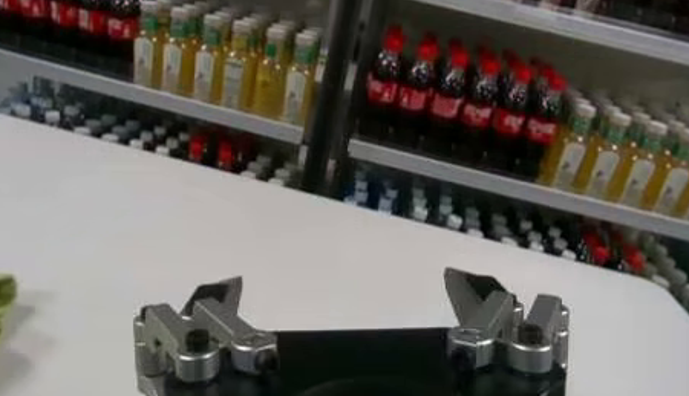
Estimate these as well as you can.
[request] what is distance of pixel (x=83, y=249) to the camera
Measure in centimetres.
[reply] 43.9 cm
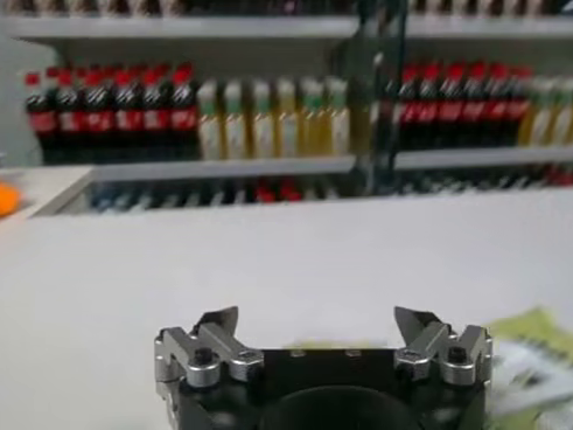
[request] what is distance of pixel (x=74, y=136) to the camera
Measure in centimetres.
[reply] 100.5 cm
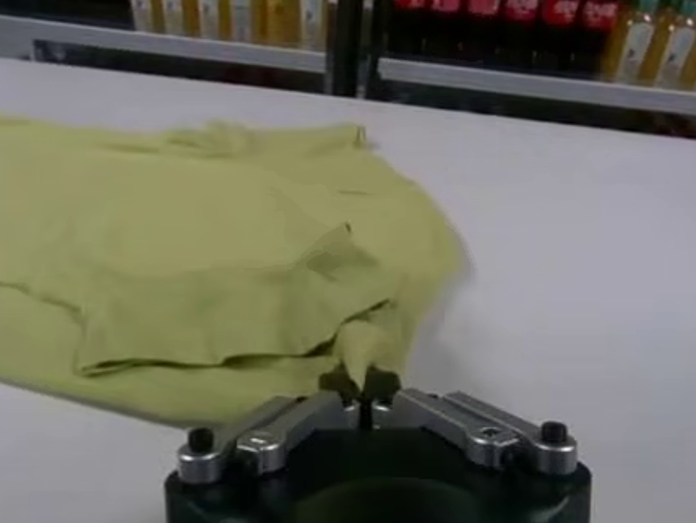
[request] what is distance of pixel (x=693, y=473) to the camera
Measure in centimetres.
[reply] 23.7 cm
